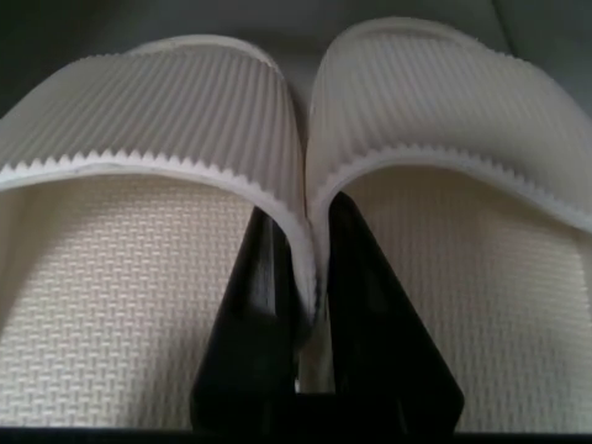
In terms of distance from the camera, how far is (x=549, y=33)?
20.4cm

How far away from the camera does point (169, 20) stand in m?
0.212

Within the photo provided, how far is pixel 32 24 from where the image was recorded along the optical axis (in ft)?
0.684

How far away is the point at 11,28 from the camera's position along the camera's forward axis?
0.206 meters

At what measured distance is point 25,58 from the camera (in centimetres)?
19.9

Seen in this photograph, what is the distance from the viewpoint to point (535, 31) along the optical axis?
0.212 metres

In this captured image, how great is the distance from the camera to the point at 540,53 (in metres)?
0.208

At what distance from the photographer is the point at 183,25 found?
0.212 m
